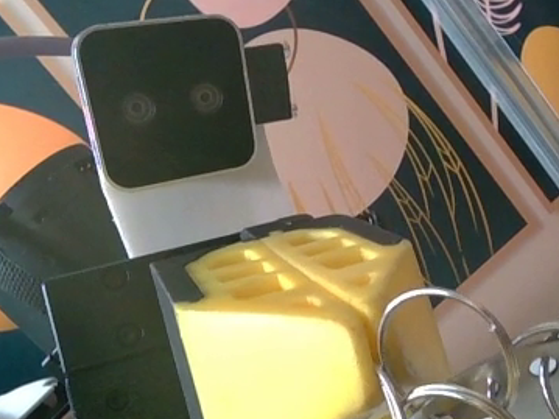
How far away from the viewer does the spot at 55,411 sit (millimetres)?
around 291 millimetres
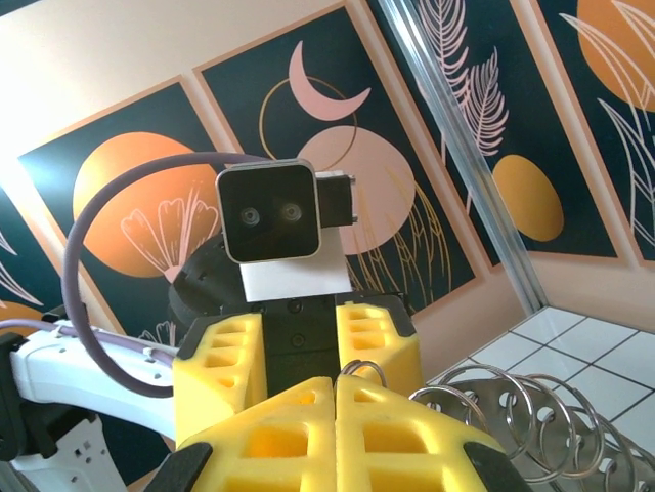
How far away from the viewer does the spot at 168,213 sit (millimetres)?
around 739 millimetres
